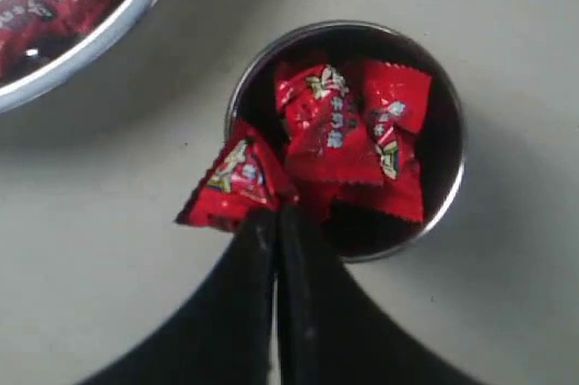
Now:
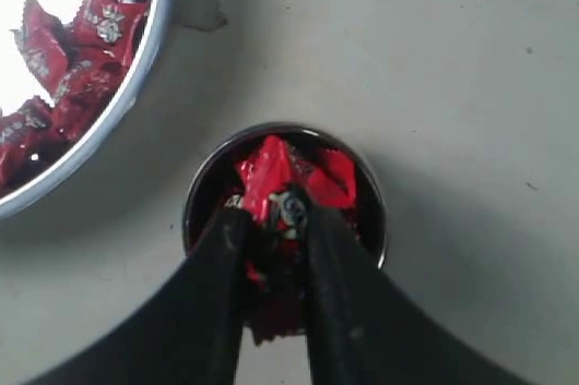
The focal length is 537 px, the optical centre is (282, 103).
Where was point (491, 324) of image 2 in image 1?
[524, 273]
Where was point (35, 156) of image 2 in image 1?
[34, 51]
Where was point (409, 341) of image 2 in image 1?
on the gripper
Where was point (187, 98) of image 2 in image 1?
[213, 3]
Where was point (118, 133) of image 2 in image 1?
[131, 36]
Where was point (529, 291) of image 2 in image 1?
[569, 242]
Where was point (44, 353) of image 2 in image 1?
[34, 271]
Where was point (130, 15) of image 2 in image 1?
out of view
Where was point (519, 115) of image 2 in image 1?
out of view
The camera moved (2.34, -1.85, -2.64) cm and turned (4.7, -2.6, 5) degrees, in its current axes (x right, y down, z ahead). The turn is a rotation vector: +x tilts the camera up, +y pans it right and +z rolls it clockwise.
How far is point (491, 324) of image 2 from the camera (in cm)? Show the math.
Match in image 1: (524, 273)
Lens distortion: small
Corrected for the turn = (524, 273) rotated by (-4.7, 2.6, -5) degrees = (578, 303)
Shift in x = 578 − 491 = 87 px
Pixels from centre = 578 − 282 = 296 px
Depth = (focal length × move right − pixels from centre × move ahead) ÷ shift = (537 × 2.34 − 296 × (-2.64)) ÷ 87 = (1256.58 − (-781.44)) ÷ 87 = 2038.02 ÷ 87 = 23.4 cm
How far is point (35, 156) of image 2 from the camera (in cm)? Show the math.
Match in image 1: (34, 51)
Lens distortion: small
Corrected for the turn = (34, 51) rotated by (-4.7, 2.6, -5) degrees = (62, 116)
Shift in y = 116 − 156 = -40 px
Pixels from centre = 116 − 103 = 13 px
Depth = (focal length × move down − pixels from centre × move ahead) ÷ shift = (537 × (-1.85) − 13 × (-2.64)) ÷ (-40) = (-993.45 − (-34.32)) ÷ (-40) = -959.13 ÷ (-40) = 24.0 cm
